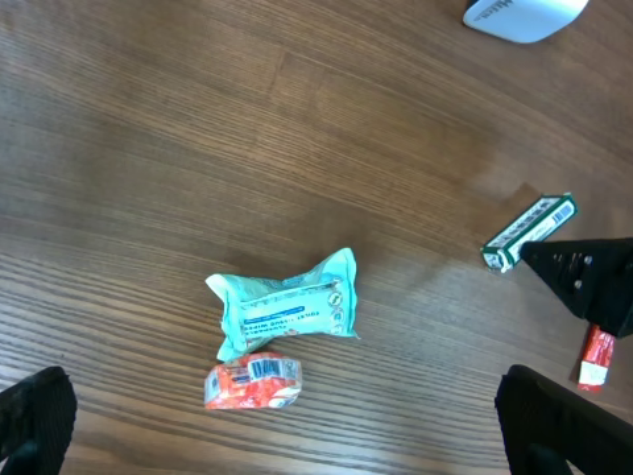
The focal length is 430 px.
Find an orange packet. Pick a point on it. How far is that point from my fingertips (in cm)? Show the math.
Where the fingertips would meet: at (285, 390), depth: about 9.5 cm
Orange packet: at (256, 381), depth: about 33.0 cm
Forward = object depth - fingertip depth = 33.0 - 9.5 = 23.5 cm
Right of the fingertips: about -2.5 cm
Down from the fingertips: about 7.7 cm
Distance = sqrt(forward^2 + right^2 + down^2) = sqrt(23.5^2 + (-2.5)^2 + 7.7^2) = 24.9 cm
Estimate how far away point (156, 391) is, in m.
0.355
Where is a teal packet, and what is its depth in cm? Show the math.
Pixel: (303, 304)
Edge pixels: (223, 316), (354, 291)
Size in pixels = sqrt((354 - 223)^2 + (316 - 291)^2) = 133 px
Real size: about 10.6 cm
Distance from the camera = focal length * real size / size in pixels = 430 * 10.6 / 133 = 34.3 cm
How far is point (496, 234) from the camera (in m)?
0.433
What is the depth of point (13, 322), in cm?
32.0
